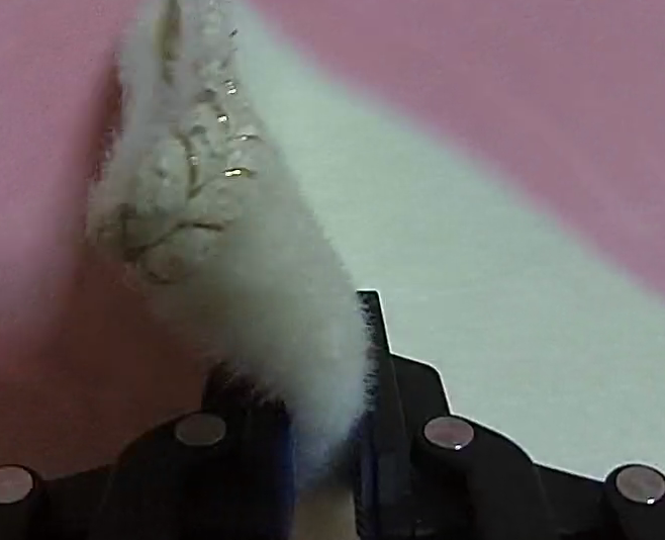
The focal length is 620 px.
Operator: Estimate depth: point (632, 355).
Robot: about 228 mm
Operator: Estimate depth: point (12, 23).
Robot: about 172 mm
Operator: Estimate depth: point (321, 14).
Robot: about 216 mm
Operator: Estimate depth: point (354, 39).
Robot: about 218 mm
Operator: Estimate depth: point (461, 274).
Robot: about 206 mm
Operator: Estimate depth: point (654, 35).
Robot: about 297 mm
